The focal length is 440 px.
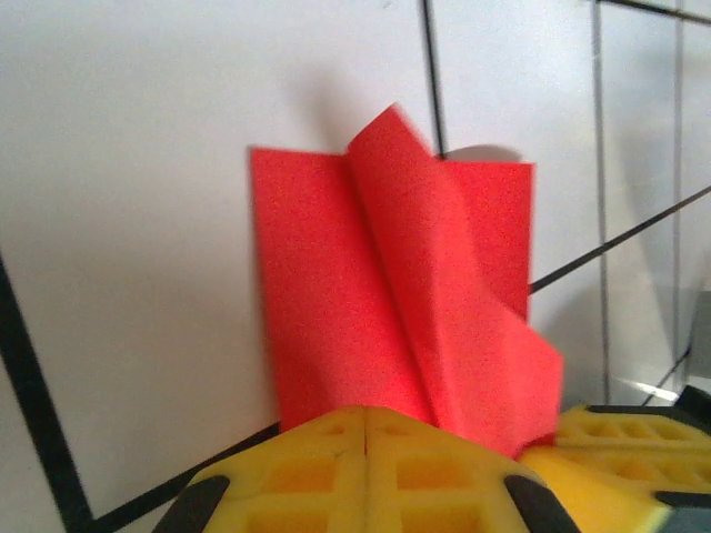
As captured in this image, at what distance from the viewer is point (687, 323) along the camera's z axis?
0.919 ft

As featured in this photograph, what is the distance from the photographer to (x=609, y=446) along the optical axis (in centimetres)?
14.0

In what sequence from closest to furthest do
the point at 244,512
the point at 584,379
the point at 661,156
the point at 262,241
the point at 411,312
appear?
the point at 244,512 < the point at 262,241 < the point at 411,312 < the point at 584,379 < the point at 661,156

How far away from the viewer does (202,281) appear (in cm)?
8.1

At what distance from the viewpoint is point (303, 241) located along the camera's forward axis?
0.09 m

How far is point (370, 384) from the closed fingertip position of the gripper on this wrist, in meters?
0.01

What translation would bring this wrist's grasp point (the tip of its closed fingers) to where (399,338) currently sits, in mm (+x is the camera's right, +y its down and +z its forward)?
(10, -17, 18)

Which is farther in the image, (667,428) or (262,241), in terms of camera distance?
(667,428)

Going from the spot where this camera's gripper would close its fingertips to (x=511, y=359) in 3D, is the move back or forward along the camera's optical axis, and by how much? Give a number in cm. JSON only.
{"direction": "forward", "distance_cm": 3.8}

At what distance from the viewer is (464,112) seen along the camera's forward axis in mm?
124

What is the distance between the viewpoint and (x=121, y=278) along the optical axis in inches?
2.84

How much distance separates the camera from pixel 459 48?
4.73 inches

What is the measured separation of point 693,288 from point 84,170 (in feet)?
1.12

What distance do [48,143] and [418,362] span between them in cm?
9.2

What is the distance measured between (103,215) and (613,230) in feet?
0.66

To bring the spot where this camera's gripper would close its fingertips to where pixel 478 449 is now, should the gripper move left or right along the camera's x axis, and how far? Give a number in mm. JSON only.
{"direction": "right", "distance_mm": 19}

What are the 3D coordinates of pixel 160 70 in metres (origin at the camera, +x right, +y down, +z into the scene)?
(-0.032, -0.033, 0.073)

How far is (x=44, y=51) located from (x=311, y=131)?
47mm

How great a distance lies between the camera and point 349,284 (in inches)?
3.98

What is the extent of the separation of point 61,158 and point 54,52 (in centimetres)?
1.5

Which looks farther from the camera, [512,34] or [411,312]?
[512,34]

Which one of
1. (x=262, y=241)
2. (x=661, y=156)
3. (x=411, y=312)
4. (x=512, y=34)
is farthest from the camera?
(x=661, y=156)

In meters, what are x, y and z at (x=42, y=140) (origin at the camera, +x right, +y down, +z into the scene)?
(-0.046, -0.019, 0.064)

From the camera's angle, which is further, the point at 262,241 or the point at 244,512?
the point at 262,241

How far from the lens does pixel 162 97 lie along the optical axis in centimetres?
7.4

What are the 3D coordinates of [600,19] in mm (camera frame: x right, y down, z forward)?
(97, -98, 171)

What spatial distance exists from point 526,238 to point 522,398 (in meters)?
0.05
